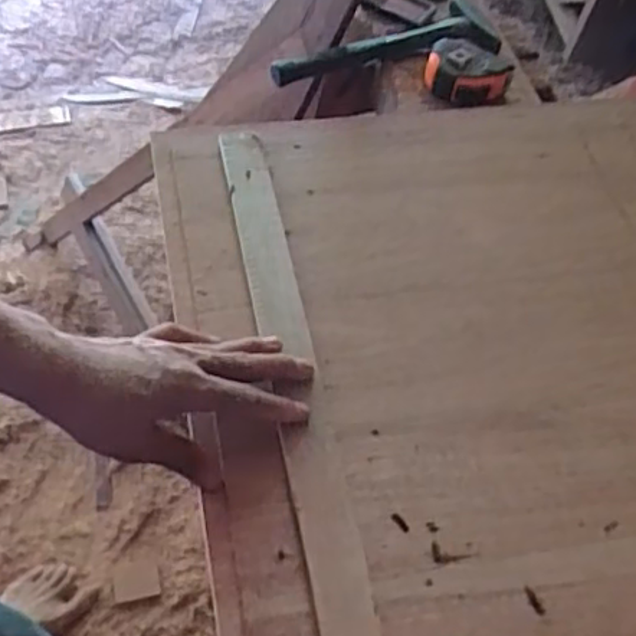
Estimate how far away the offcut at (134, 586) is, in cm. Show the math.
Edge pixels: (112, 583), (161, 583)
Physical size ≈ 7.6 cm
Apparent size = 161 − 112 = 49 px
Focal length ≈ 810 px
Distance = focal length × physical size ÷ apparent size = 810 × 7.6 ÷ 49 = 125.6 cm
